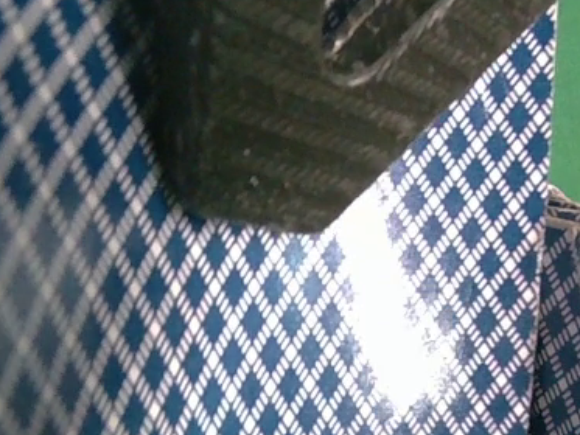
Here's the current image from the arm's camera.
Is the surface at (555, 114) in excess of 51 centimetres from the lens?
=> no
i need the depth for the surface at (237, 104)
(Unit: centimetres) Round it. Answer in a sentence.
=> It's roughly 4 centimetres from the lens.
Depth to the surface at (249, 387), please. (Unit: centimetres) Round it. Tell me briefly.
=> Looks like 5 centimetres.
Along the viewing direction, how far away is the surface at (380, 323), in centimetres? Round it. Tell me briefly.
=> 6 centimetres.
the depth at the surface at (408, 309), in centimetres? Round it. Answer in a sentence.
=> The camera is 6 centimetres from the surface at (408, 309).
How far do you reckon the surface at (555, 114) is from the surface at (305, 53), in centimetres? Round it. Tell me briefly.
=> Somewhere around 23 centimetres.
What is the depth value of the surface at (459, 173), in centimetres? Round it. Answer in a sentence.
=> That's 6 centimetres.
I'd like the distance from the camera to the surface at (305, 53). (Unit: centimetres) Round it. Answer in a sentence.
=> The depth is 4 centimetres.
